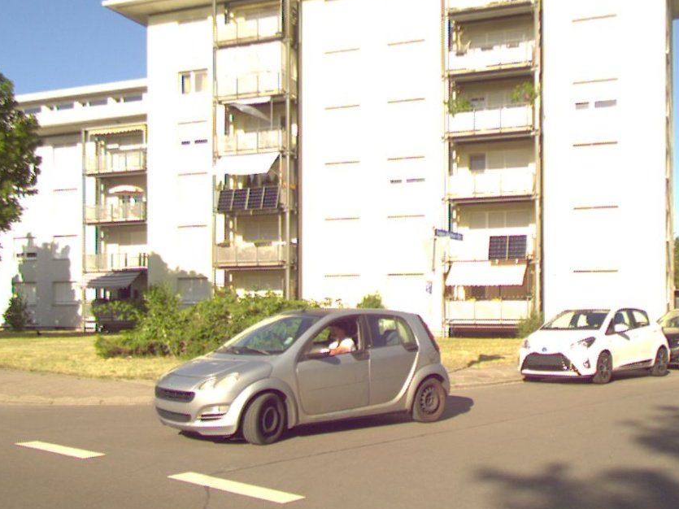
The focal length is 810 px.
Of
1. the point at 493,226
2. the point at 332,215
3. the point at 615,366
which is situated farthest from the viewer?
the point at 332,215

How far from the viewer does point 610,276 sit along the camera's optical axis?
35237 mm

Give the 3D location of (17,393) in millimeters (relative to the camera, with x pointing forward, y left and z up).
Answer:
(13181, 5157, -2188)

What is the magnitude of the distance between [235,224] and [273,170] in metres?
5.09

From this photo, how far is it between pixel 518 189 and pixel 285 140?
39.1 feet

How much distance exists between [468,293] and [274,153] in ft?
38.2

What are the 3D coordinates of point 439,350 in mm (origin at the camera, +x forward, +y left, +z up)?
(10392, -1305, -1199)

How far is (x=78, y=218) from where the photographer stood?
164 ft

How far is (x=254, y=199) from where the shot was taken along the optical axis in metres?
40.4

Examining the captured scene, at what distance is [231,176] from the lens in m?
43.5

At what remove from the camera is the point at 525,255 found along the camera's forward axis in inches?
1364

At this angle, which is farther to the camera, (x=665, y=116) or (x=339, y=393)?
(x=665, y=116)

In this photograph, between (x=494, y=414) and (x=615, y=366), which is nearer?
(x=494, y=414)

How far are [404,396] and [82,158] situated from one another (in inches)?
1635

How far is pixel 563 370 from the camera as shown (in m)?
14.8

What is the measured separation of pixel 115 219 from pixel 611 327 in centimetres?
3656

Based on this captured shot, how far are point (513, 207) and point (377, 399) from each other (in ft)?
94.9

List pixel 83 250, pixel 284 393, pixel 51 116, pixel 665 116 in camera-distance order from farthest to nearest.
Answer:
pixel 51 116, pixel 83 250, pixel 665 116, pixel 284 393

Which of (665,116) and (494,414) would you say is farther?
(665,116)

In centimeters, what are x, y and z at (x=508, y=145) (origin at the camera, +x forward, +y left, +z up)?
(3764, -788, 493)

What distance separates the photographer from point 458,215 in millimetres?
38391

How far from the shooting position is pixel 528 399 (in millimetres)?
12090

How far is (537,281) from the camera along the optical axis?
3494 centimetres
